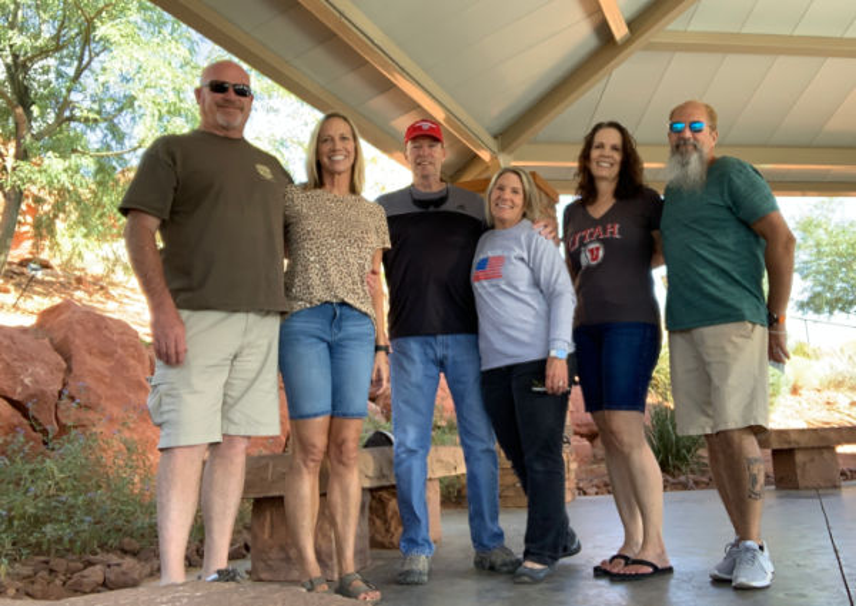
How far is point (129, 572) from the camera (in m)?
3.357
